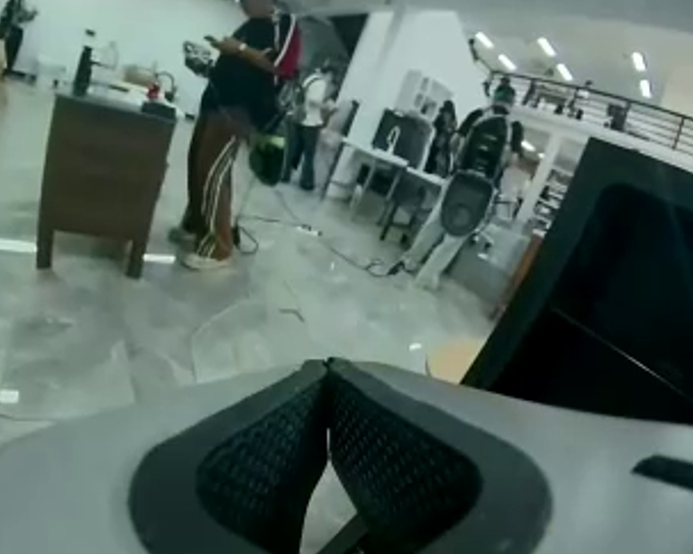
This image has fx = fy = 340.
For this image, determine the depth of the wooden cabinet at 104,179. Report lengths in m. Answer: 1.133 m
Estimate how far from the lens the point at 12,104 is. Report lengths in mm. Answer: 2572 mm
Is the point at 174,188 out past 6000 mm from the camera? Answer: nope
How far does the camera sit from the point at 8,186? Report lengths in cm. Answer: 149.0 cm
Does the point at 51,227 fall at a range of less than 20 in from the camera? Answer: nope
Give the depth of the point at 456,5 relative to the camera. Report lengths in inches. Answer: 118.7 in
